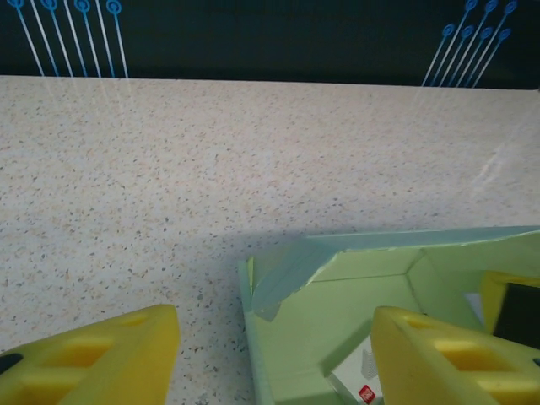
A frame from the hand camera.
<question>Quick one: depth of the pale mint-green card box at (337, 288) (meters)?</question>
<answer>Close to 0.272m.</answer>
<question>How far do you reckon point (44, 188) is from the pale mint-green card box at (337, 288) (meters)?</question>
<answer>roughly 0.283m</answer>
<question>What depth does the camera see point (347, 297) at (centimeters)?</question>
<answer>Roughly 26.7cm from the viewpoint.</answer>
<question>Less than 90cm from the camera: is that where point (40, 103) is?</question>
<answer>yes</answer>
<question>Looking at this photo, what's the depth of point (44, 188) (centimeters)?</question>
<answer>About 30.6cm.</answer>
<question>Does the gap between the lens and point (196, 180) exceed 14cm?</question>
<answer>yes</answer>
